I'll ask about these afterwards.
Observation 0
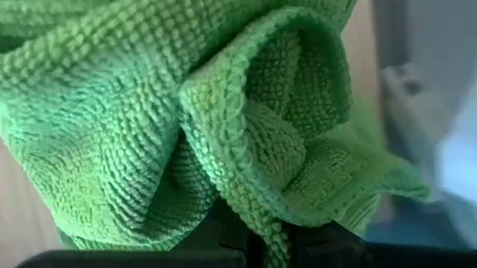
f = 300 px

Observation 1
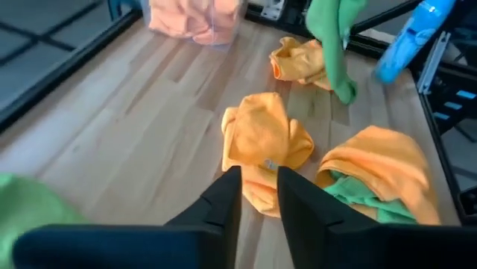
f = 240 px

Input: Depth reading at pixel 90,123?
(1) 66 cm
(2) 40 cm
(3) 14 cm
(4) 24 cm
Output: 2
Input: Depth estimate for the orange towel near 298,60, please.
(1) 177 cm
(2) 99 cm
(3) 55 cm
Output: 3
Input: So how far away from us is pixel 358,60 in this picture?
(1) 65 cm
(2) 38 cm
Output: 1
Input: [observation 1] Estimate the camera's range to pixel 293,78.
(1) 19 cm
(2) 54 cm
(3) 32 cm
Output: 2
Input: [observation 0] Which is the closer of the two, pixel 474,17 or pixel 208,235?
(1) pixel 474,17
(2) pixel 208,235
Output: 2
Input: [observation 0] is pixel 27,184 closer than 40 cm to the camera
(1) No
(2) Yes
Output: 2
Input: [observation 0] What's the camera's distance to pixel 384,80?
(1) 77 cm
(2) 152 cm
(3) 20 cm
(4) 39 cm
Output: 3
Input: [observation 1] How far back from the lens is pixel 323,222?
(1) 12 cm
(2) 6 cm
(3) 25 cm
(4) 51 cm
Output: 2
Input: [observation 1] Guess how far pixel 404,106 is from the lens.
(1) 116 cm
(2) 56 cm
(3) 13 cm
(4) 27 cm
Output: 2
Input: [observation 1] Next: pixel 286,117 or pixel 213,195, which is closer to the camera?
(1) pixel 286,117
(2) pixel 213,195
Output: 2
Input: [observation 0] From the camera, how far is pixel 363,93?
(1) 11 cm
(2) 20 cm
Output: 2
